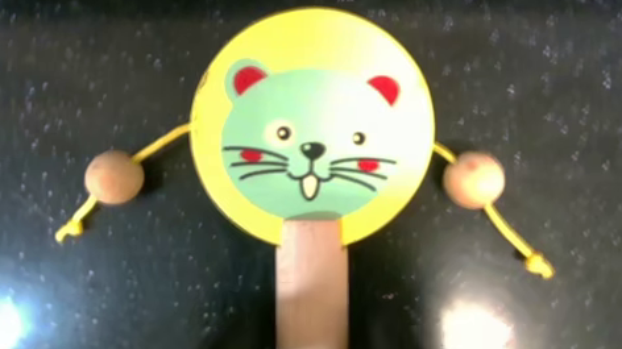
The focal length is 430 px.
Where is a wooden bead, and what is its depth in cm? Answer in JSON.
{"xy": [112, 174], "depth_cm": 9.2}
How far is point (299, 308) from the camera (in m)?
0.083
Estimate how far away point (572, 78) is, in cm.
9.6
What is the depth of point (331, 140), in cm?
8.1
